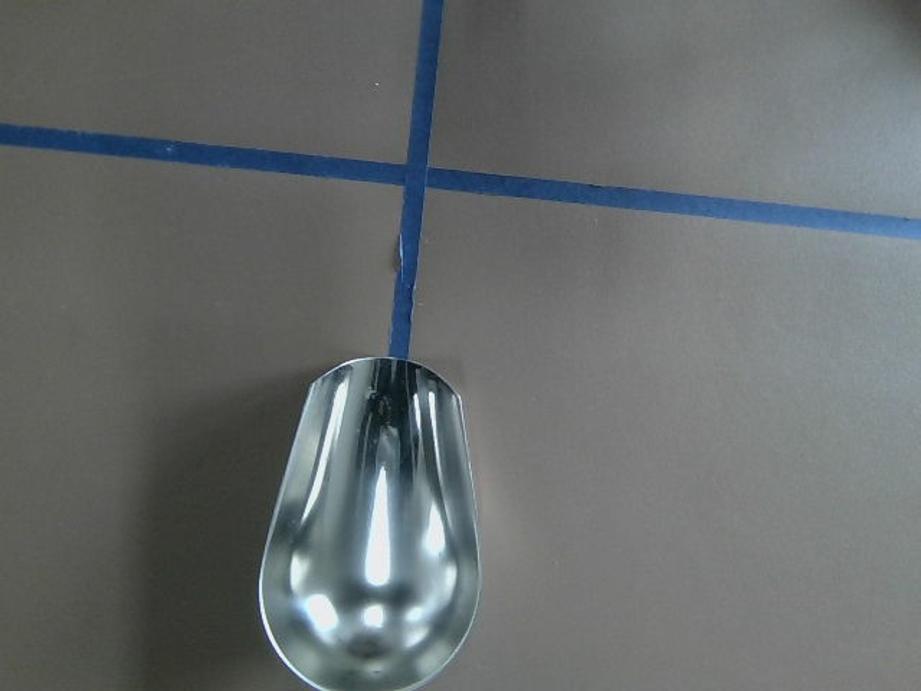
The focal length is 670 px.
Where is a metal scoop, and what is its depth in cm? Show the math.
Pixel: (369, 579)
Opposite edges: (271, 524), (475, 524)
Size in the image = 475 − 271 = 204 px
Actual size ≈ 9.3 cm
Depth = focal length × actual size ÷ size in the image = 670 × 9.3 ÷ 204 = 30.5 cm
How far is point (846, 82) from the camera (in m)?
0.329
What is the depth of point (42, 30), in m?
0.313
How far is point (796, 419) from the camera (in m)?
0.338
